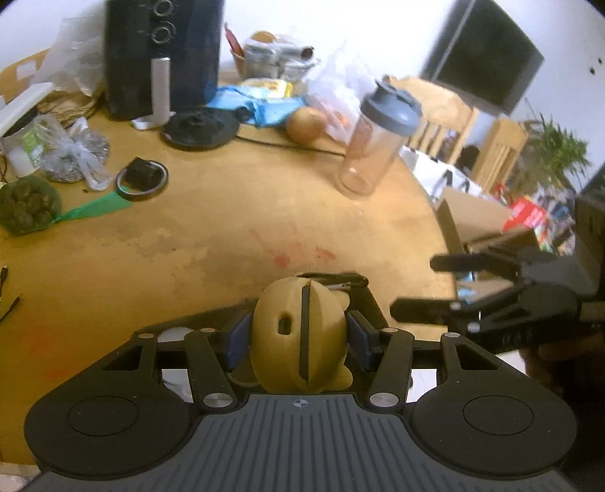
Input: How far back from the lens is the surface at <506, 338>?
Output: About 11.4cm.
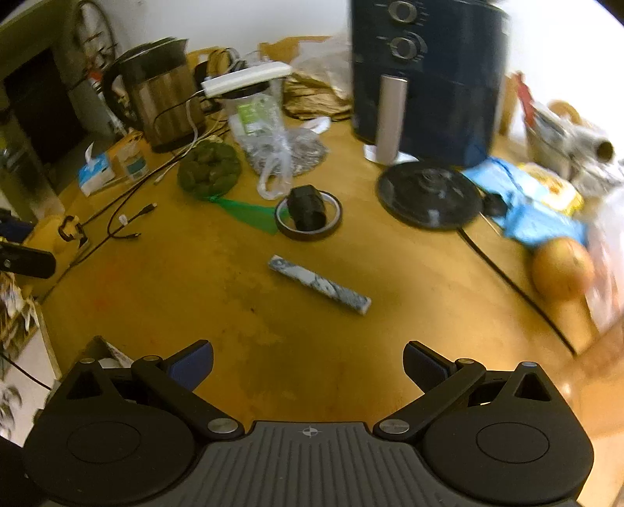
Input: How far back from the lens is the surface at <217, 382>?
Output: About 25.4cm.
